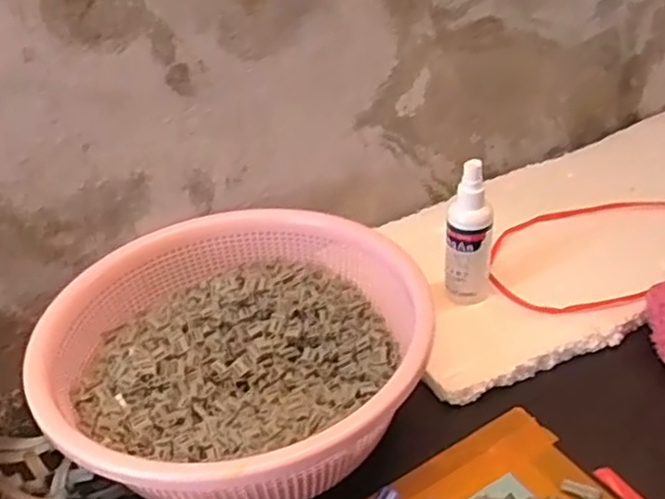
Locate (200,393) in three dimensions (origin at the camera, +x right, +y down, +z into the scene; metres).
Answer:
(-0.096, 0.105, 0.505)

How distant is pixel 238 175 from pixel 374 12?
18.0 cm

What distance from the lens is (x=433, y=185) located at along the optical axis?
728mm

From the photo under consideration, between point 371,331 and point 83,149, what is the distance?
259mm

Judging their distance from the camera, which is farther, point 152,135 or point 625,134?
point 625,134

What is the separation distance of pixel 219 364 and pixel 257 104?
22.0 centimetres

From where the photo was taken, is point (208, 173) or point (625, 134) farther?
point (625, 134)

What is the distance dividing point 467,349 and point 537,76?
0.317 m

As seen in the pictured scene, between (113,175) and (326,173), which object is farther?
(326,173)

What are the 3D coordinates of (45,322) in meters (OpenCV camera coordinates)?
(-0.203, 0.052, 0.495)

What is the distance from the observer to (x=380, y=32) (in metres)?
0.613

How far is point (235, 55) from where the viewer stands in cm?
56.3

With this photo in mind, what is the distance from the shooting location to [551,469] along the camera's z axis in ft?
1.560

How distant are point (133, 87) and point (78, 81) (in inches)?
1.56

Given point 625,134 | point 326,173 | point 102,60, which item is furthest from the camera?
point 625,134

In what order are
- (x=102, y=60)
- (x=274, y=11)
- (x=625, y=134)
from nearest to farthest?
(x=102, y=60), (x=274, y=11), (x=625, y=134)

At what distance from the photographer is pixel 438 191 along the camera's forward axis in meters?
0.731

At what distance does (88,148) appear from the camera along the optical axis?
53.6cm

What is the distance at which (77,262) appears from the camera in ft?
1.877

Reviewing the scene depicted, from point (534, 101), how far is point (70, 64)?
0.456 metres

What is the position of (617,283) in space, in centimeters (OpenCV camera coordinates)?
(25.0, 3.0, 60.2)

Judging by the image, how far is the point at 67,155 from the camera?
53.1 cm

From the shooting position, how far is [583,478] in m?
0.466
